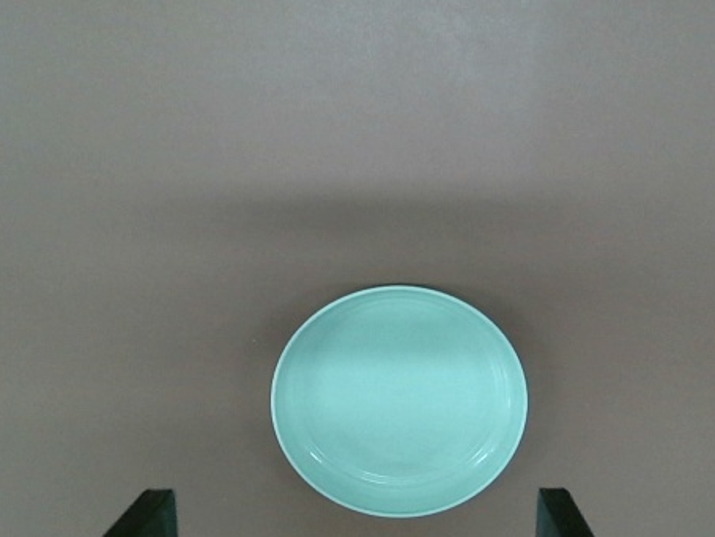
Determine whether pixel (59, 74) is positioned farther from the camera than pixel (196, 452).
no
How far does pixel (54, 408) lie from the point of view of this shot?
0.520 metres
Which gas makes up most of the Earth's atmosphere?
Nitrogen makes up most of the Earth's atmosphere.
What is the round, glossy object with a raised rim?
It is a plate.
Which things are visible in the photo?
A plate on a plain surface and two dark gripper fingers at the bottom edge are visible.
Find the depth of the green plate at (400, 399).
0.493 metres
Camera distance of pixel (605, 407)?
0.487 metres
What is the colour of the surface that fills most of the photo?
The surface is greyish brown.
